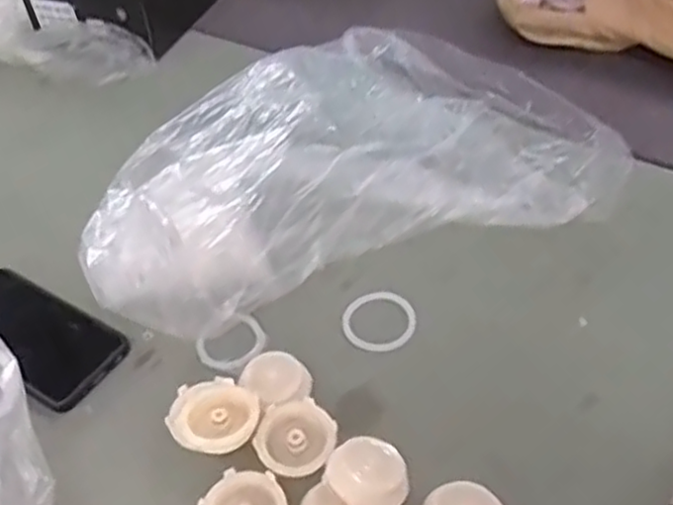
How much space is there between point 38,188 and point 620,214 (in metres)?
0.581

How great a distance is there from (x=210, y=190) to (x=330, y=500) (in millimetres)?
266

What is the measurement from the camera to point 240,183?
1.891 feet

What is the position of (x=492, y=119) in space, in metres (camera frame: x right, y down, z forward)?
(0.146, -0.125, 0.685)

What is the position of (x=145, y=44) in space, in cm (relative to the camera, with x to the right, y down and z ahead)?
(-22.7, -24.8, 85.8)

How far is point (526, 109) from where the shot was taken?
0.735 meters

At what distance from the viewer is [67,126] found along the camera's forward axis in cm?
81.5

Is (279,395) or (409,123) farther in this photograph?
(409,123)

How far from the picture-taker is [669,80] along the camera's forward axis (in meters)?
0.786

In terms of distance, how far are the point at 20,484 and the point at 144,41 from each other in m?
0.565

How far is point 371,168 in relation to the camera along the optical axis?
2.016 ft

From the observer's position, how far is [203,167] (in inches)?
23.86

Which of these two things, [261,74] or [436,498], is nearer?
[436,498]

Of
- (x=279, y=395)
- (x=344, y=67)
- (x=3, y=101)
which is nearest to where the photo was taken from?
(x=279, y=395)

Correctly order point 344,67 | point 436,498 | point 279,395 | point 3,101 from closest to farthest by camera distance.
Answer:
point 436,498
point 279,395
point 344,67
point 3,101

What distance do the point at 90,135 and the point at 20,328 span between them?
11.43 inches

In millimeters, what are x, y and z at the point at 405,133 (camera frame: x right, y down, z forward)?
(63, -110, 672)

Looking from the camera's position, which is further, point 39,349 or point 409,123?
point 409,123

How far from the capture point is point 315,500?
457 millimetres

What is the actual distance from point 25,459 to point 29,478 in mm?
15

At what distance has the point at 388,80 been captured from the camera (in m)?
0.775

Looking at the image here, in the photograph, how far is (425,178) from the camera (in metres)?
0.632
